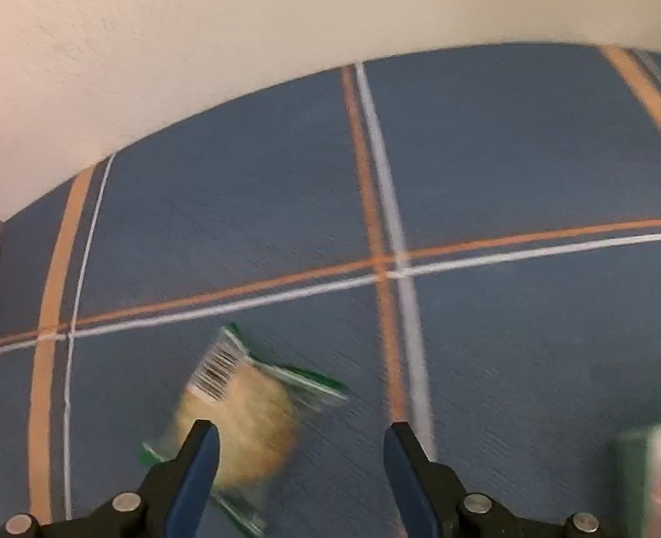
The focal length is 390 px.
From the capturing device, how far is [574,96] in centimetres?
19.0

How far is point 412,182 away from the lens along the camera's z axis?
19.2 centimetres

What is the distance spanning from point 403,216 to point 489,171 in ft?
0.175

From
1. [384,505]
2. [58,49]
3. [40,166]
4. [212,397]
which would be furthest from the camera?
[40,166]

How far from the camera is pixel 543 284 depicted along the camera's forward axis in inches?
5.98

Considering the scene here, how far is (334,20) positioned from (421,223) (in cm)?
13.9

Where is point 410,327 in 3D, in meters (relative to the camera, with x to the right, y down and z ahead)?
(0.034, 0.024, 0.161)

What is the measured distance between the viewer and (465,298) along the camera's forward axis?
0.523 ft

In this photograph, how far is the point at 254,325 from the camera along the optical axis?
7.16 inches

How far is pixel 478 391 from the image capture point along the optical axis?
0.464 feet

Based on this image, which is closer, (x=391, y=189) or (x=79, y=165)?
(x=391, y=189)

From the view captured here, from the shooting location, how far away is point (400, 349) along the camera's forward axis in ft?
0.518

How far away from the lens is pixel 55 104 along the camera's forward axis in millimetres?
211

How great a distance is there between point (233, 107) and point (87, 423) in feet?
0.791

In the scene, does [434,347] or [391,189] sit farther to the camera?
[391,189]

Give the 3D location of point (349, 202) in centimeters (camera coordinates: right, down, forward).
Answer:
(1.0, -3.5, 19.7)

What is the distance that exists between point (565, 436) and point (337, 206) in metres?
0.153

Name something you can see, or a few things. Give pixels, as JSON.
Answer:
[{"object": "green-rimmed box", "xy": [630, 450]}]
